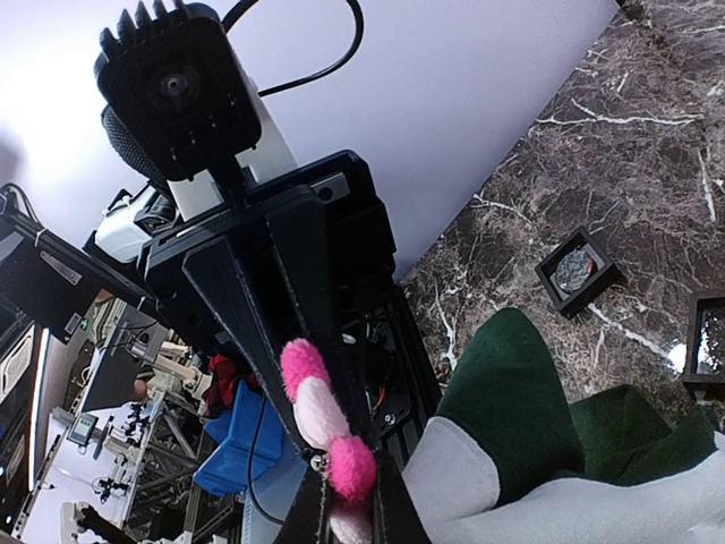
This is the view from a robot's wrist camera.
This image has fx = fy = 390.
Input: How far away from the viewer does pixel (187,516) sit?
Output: about 2628 mm
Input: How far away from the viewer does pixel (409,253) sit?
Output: about 662 mm
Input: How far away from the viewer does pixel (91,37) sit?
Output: about 451 mm
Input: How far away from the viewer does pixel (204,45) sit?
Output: about 84 mm
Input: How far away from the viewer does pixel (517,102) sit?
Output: about 546 mm
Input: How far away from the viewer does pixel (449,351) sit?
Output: about 455 mm
